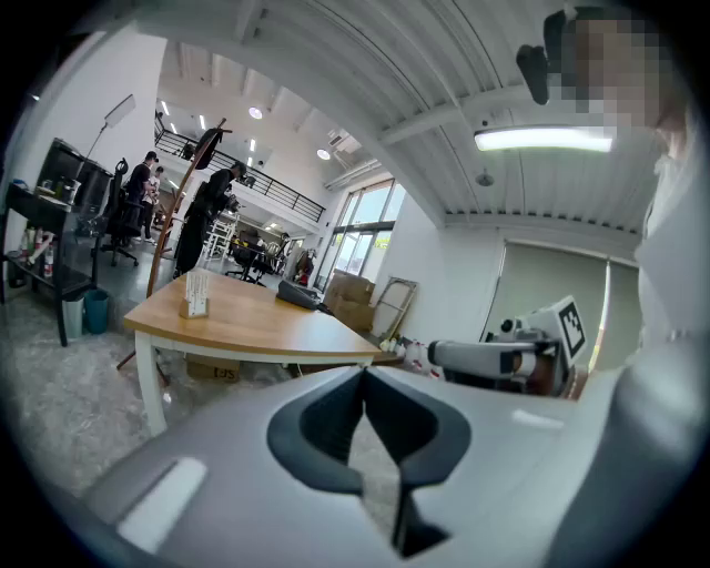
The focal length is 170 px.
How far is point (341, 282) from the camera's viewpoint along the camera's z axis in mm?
3384

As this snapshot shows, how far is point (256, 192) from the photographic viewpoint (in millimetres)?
5040

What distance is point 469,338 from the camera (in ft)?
7.164

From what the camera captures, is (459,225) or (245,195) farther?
(245,195)

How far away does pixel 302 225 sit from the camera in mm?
6416

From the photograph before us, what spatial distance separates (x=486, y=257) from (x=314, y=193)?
662.9 centimetres

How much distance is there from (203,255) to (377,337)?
496.7 centimetres

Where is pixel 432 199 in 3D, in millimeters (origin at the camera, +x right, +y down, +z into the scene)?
(1196, -1383, 2437)

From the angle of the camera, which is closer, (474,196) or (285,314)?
(285,314)

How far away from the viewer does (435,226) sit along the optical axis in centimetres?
306.5

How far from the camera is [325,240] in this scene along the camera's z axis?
20.641 feet

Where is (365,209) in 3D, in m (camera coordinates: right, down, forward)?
(0.232, -2.561, 5.452)

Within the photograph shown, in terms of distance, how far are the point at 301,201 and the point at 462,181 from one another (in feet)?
19.923

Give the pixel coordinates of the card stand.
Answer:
[198,294]

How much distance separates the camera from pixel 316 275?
629.5 centimetres

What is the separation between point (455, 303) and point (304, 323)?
97.47 inches

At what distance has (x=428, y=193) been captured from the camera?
7.694ft

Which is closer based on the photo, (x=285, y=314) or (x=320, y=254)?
(x=285, y=314)
